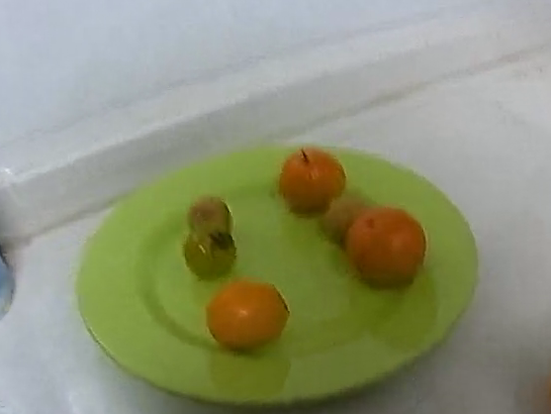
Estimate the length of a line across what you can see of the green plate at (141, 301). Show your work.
Actual size ≈ 21.6 cm
Edges: (78, 276), (476, 276)
Size in pixels = 476 - 78 = 398 px
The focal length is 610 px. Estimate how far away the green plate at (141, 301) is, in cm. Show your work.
Distance from the camera = focal length × actual size / size in pixels = 610 × 21.6 / 398 = 33.1 cm
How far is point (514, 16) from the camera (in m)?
0.55
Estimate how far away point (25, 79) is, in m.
0.37
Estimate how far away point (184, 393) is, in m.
0.26
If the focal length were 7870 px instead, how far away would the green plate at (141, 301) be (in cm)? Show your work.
Distance from the camera = focal length × actual size / size in pixels = 7870 × 21.6 / 398 = 427.1 cm
